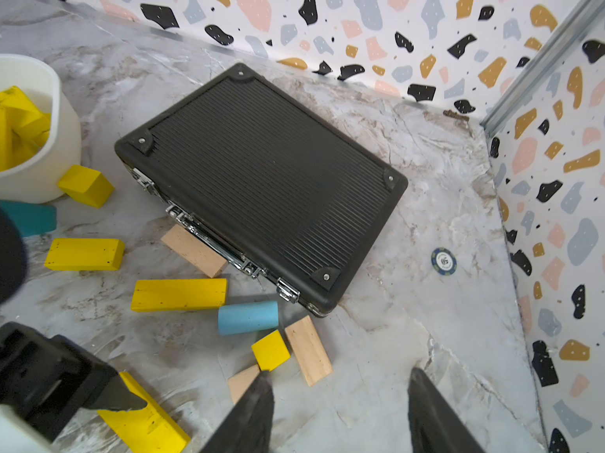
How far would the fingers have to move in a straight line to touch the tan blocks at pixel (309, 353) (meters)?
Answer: 0.195 meters
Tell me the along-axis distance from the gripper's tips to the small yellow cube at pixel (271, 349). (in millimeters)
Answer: 128 millimeters
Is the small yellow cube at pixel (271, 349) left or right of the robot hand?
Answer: left
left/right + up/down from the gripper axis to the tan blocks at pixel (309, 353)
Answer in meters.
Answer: 0.035 meters left, 0.140 meters down
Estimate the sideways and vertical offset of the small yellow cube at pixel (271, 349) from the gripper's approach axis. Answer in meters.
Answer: 0.073 meters left, 0.131 meters down
